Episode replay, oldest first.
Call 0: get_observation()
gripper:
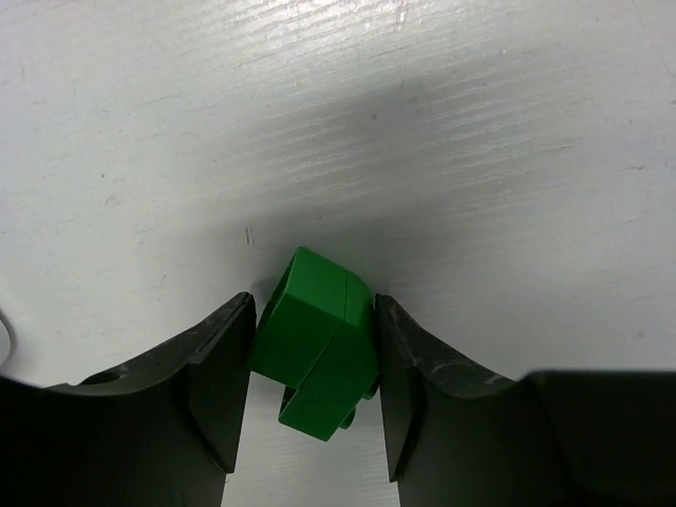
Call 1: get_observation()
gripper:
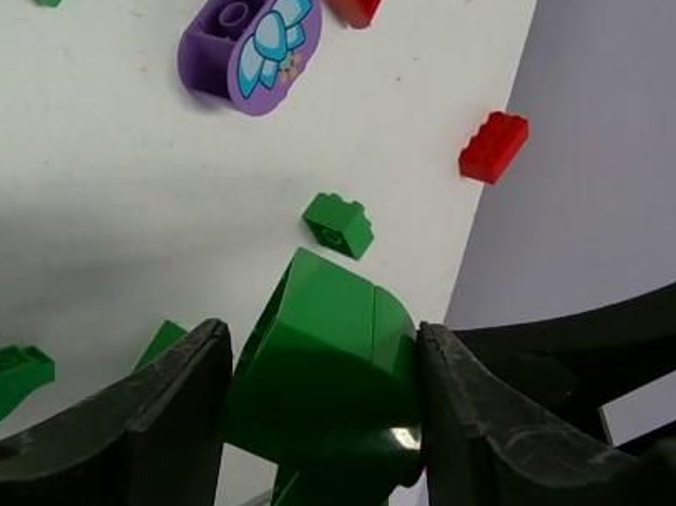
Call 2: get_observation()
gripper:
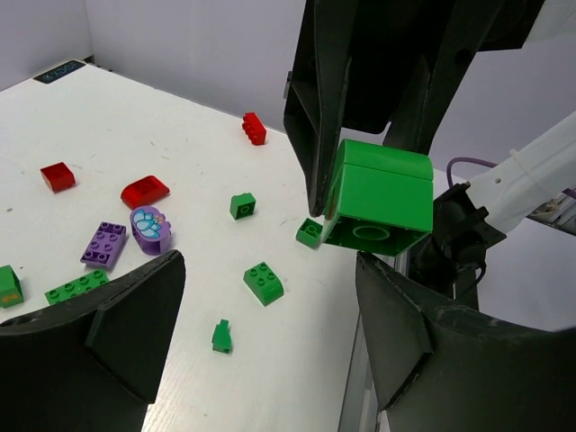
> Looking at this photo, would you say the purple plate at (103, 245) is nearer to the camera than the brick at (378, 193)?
No.
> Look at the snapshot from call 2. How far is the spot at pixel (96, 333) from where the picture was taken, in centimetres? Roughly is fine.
8 cm.
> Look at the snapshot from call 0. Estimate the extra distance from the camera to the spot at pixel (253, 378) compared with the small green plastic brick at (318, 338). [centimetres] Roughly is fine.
5 cm.
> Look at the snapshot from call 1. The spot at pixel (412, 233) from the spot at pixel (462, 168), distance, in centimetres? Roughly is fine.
7 cm.
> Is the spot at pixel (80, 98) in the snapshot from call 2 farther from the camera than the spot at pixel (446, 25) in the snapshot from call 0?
Yes.
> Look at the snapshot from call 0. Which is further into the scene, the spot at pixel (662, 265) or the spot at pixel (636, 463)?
The spot at pixel (662, 265).
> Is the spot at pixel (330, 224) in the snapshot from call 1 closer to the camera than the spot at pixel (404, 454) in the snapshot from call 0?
No.
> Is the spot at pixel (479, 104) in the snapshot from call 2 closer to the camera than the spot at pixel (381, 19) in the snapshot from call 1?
No.
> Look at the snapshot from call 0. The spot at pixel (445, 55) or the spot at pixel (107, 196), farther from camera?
The spot at pixel (107, 196).
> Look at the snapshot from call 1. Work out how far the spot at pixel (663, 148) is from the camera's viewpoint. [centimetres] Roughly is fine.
56 cm.
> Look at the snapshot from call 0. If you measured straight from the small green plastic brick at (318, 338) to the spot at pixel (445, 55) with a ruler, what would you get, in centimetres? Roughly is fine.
9 cm.
